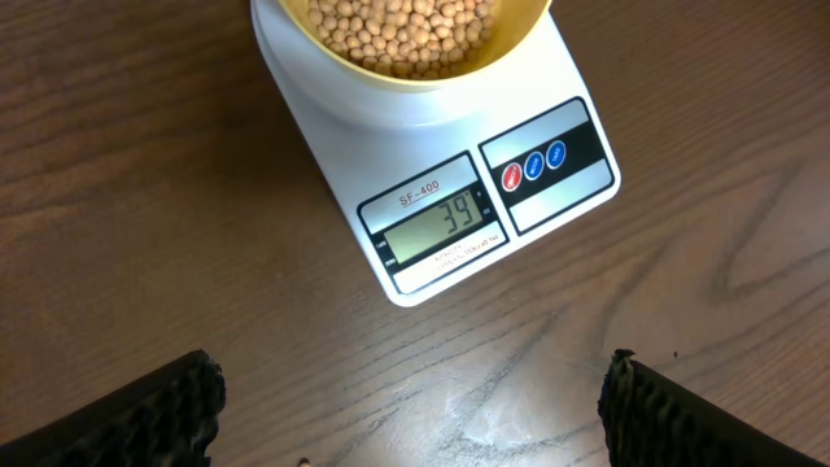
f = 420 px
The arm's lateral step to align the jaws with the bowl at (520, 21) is 4.4 centimetres right.
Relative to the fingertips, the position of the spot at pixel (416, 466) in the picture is lower.
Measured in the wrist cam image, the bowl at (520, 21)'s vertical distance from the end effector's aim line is 7.5 centimetres up.
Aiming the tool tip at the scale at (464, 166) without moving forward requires 2.5 centimetres right and 0.5 centimetres up.
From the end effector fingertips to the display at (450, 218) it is 13.9 centimetres.
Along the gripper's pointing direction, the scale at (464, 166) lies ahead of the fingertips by 14.8 centimetres.
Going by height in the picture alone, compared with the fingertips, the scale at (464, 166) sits higher.
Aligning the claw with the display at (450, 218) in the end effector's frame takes 1.8 centimetres right and 2.0 centimetres down.
